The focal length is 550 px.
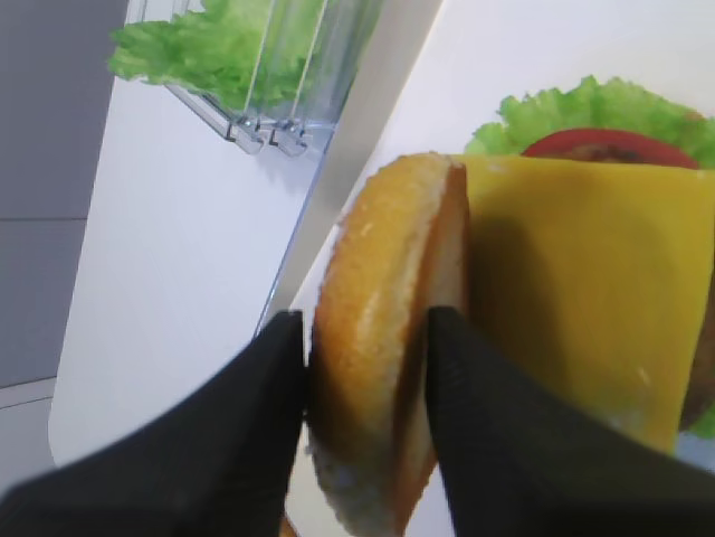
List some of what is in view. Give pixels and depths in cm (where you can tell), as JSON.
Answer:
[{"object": "red tomato slice", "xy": [609, 145], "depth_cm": 16.0}, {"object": "yellow cheese square", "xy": [571, 302]}]

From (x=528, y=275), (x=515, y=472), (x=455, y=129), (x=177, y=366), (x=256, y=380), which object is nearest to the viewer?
(x=515, y=472)

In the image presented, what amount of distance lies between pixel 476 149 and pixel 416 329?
0.359 ft

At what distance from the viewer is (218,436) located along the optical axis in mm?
69

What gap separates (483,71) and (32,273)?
0.770 metres

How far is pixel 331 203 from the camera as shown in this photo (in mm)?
276

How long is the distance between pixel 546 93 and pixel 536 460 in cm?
14.9

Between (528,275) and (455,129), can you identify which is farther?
(455,129)

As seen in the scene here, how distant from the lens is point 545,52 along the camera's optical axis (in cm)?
20.5

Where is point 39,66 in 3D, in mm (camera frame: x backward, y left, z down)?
(-642, 371, -205)

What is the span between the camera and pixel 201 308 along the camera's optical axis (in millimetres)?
402

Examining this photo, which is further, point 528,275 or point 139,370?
point 139,370

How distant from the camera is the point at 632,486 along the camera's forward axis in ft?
0.180

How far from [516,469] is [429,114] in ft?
0.656

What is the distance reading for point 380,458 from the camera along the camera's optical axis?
0.106 metres

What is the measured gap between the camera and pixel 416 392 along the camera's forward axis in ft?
0.378

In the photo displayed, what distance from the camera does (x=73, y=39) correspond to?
0.645 metres

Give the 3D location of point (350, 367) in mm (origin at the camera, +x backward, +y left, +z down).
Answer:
(-103, 2, 23)
